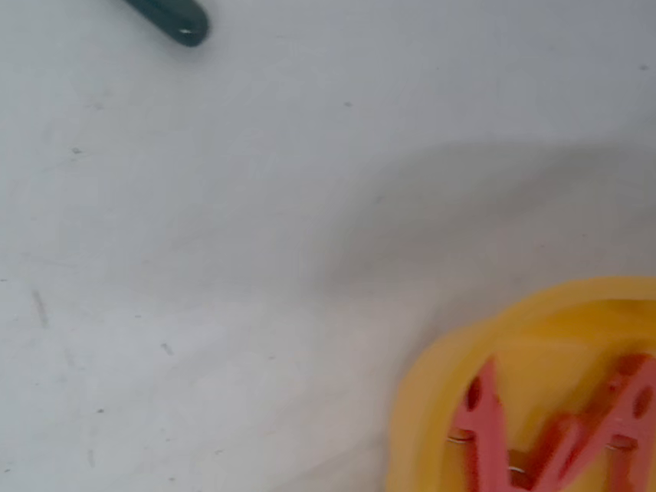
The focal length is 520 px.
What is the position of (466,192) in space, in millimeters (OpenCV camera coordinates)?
(48, -17, 213)

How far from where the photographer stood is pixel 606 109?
0.225 metres

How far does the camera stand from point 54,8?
0.638 ft

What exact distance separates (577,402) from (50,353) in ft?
0.649

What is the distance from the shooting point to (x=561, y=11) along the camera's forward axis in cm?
22.7

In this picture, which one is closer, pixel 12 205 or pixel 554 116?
pixel 12 205

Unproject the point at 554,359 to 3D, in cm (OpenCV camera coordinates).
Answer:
(8.0, 4.0, 20.9)

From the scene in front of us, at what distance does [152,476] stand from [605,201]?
7.64 inches

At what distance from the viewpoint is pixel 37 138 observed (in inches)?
7.36

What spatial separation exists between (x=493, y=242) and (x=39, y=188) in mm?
173

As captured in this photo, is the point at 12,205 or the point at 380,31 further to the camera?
the point at 380,31

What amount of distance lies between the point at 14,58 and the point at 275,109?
0.339 feet

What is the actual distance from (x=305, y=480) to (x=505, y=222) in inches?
4.59

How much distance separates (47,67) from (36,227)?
58 millimetres

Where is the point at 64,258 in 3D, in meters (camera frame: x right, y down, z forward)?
(-0.102, 0.004, 0.183)

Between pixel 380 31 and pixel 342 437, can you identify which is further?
pixel 380 31

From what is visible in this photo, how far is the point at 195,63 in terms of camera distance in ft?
0.661

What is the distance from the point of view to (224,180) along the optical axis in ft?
0.648

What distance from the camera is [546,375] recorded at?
208mm

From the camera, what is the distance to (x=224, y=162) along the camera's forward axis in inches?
7.81

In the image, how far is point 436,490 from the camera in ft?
0.625
